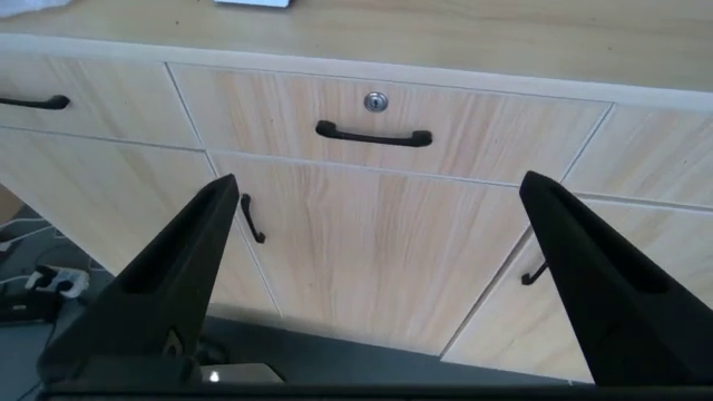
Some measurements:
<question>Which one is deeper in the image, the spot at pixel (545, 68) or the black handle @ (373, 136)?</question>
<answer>the black handle @ (373, 136)</answer>
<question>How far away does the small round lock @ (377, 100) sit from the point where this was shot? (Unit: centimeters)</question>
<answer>37.9 cm</answer>
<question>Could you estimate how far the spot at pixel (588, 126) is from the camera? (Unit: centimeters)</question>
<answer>37.1 cm</answer>
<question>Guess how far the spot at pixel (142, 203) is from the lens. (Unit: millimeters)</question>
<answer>633 mm</answer>
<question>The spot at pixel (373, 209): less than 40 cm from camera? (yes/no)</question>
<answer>no</answer>
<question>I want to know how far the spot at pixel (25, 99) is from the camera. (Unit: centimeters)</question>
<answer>46.3 cm</answer>
